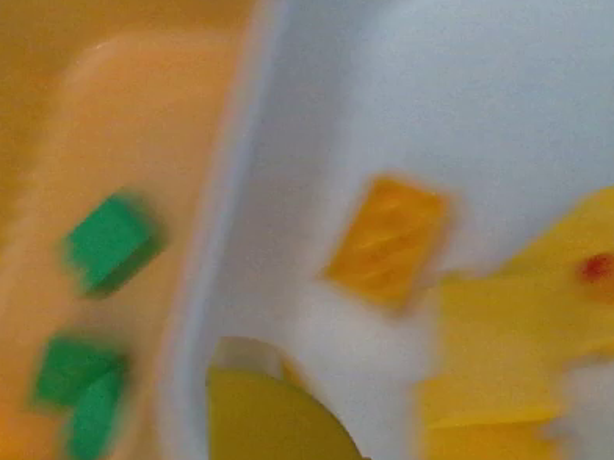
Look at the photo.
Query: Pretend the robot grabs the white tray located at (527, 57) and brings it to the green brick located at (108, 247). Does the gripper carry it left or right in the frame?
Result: Left.
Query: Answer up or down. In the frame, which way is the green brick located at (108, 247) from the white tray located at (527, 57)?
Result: Down.
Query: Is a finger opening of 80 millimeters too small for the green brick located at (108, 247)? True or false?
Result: False.
